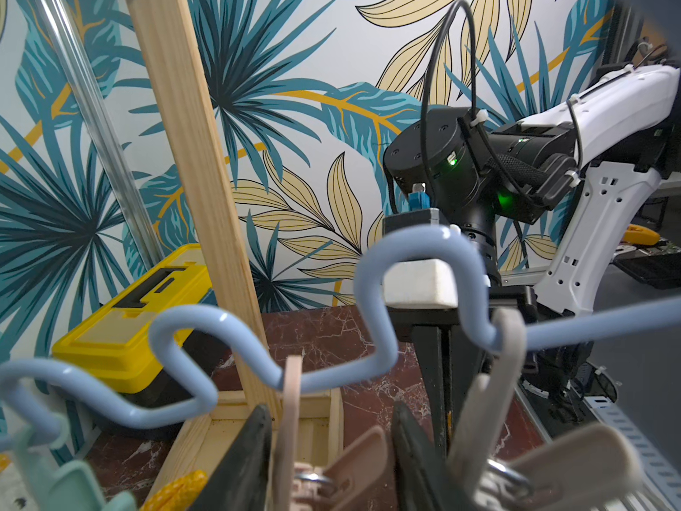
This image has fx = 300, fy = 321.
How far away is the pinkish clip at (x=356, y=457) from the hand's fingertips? approx. 1.4cm
